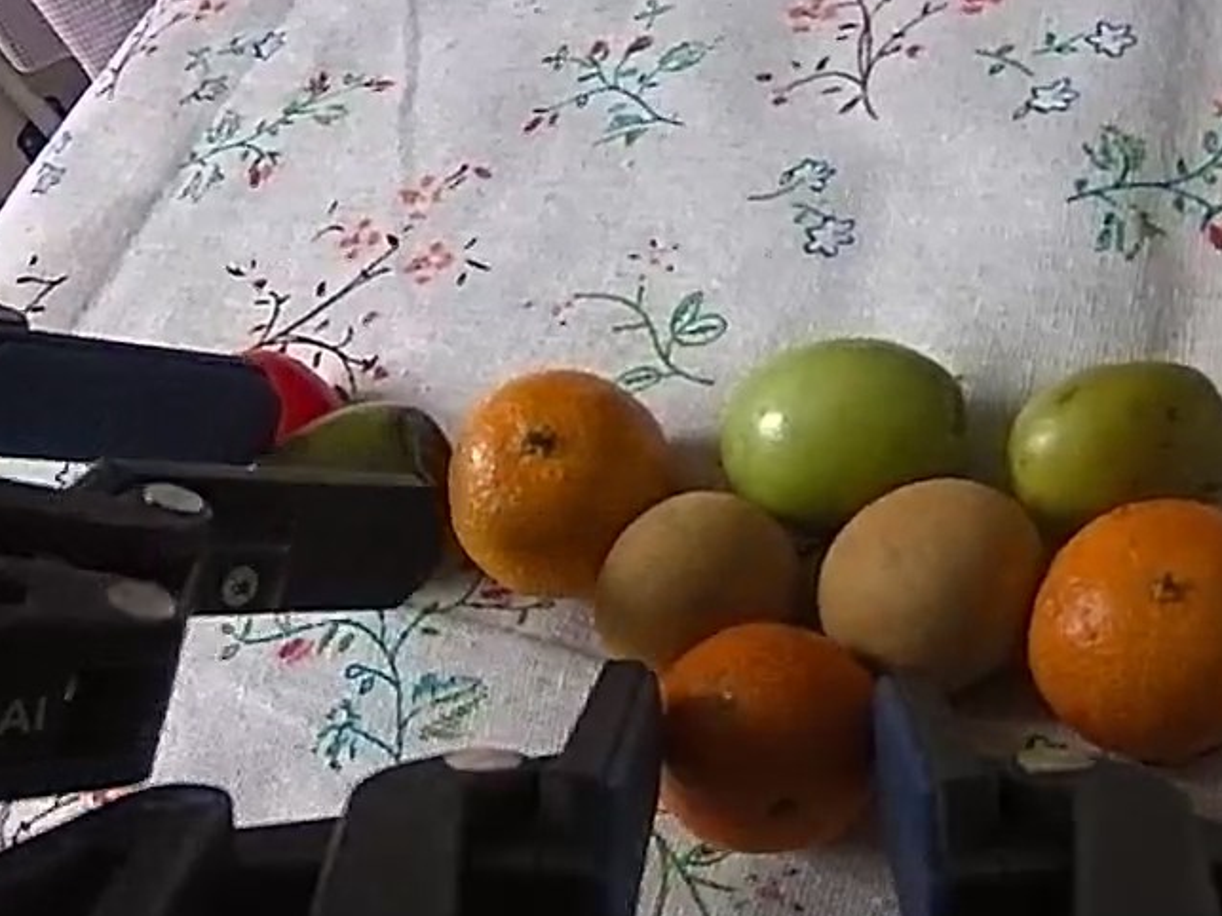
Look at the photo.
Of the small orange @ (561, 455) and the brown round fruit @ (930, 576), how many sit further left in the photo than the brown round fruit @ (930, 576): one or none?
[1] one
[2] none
1
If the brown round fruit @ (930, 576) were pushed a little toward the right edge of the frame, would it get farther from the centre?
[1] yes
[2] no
1
